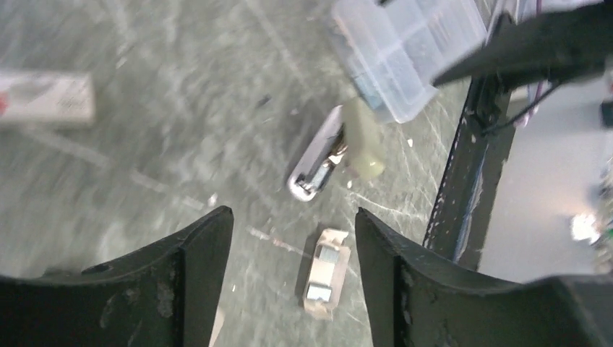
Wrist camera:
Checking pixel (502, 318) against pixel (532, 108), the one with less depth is pixel (502, 318).
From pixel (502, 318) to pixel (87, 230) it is 24.6 centimetres.
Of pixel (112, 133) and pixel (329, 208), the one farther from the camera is pixel (329, 208).
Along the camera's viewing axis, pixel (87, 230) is 21.2 centimetres out.
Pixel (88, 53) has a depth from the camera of 21.6 centimetres.
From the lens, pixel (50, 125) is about 20.5 centimetres away.
